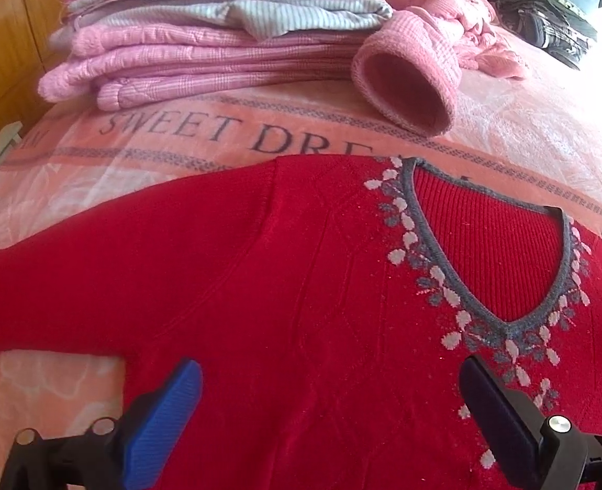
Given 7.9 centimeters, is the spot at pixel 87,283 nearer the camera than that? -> no
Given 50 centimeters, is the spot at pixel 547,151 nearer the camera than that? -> yes
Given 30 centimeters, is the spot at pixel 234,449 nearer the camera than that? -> yes
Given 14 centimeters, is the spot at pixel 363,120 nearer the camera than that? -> no
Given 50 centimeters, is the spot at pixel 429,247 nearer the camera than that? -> yes
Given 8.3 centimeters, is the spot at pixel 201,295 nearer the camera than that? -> no
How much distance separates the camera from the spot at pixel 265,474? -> approx. 13.3 centimeters
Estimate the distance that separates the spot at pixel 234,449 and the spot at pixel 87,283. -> approx. 15.4 centimeters
